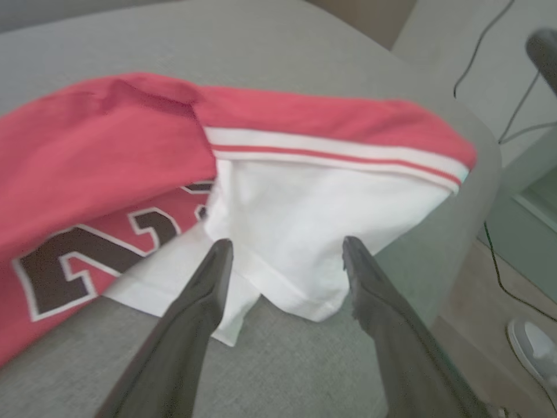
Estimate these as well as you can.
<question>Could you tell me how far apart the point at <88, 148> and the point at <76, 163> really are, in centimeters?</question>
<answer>1.1 centimeters</answer>
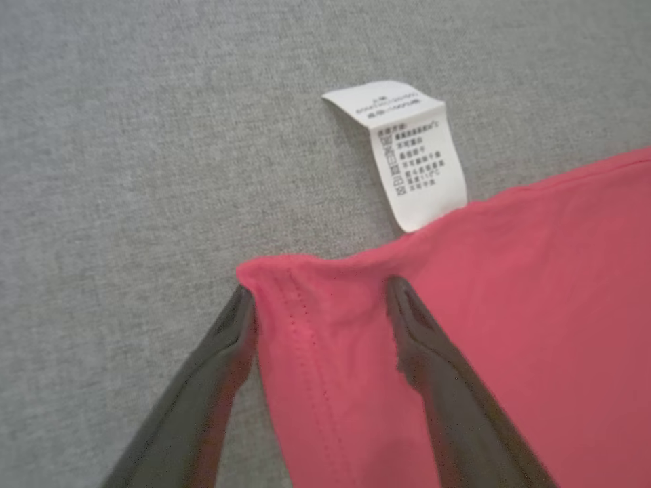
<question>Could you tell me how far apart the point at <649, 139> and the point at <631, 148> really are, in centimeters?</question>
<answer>1.4 centimeters</answer>
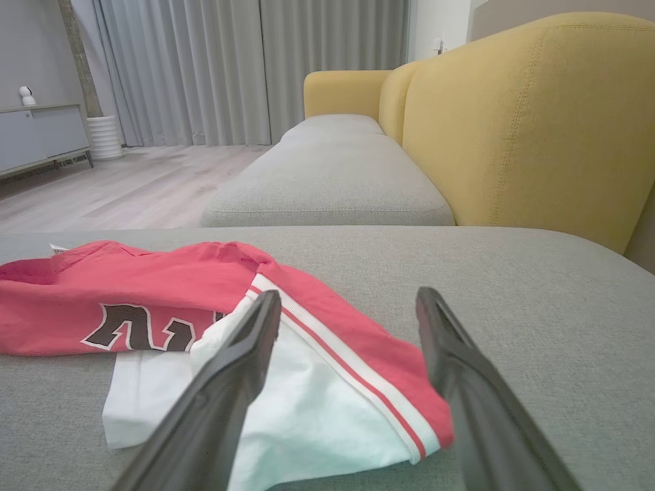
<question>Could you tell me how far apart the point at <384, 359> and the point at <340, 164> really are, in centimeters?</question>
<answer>79.7 centimeters</answer>
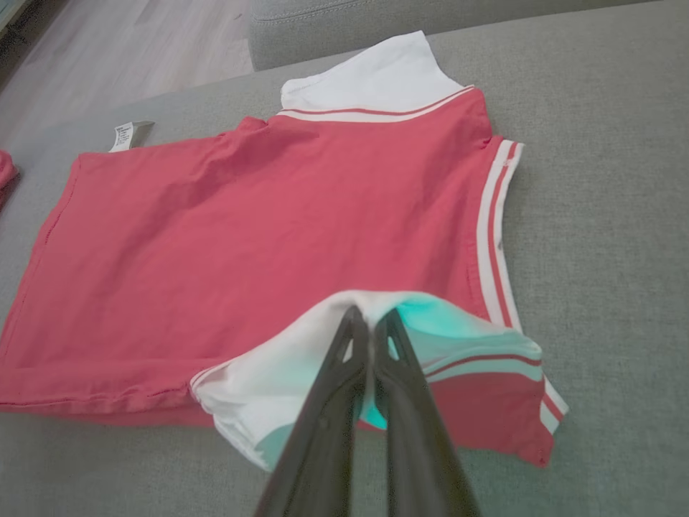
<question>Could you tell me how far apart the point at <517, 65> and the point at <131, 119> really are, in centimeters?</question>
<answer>41.4 centimeters</answer>
